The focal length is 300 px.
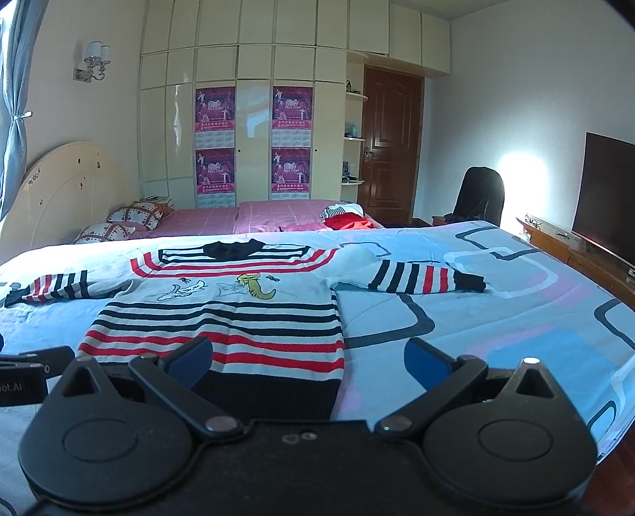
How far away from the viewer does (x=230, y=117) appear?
248.1cm

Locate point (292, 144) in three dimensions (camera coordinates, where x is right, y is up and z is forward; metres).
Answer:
(-0.181, 1.264, 2.737)

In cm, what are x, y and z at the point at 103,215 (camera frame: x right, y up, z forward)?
(-147.4, 40.7, 171.9)

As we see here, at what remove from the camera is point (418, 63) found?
255.5 cm

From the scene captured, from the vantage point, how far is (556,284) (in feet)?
1.773

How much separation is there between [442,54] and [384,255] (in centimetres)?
337.0

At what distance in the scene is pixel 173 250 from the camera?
0.704 meters

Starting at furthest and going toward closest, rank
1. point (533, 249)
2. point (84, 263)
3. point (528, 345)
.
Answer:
point (533, 249) → point (84, 263) → point (528, 345)

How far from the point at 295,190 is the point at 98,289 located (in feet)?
8.608

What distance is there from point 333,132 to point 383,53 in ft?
3.588

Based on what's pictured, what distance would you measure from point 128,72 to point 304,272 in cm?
268.3

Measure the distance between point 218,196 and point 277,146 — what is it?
2.493 feet

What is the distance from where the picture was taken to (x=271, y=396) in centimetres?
31.2

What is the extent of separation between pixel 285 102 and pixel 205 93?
77.6 cm

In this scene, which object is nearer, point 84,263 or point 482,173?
point 84,263

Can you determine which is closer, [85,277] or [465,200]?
[85,277]

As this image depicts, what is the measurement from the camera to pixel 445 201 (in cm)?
326.2

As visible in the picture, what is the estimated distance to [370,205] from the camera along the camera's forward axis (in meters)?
3.698

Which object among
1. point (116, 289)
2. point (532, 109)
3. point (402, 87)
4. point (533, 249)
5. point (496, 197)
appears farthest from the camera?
point (402, 87)

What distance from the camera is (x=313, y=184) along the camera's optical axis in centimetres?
296.8

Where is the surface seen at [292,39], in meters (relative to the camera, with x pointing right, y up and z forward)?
(-0.177, 2.253, 2.228)

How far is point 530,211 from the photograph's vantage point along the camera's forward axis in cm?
204.7

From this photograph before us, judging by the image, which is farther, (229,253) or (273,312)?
(229,253)
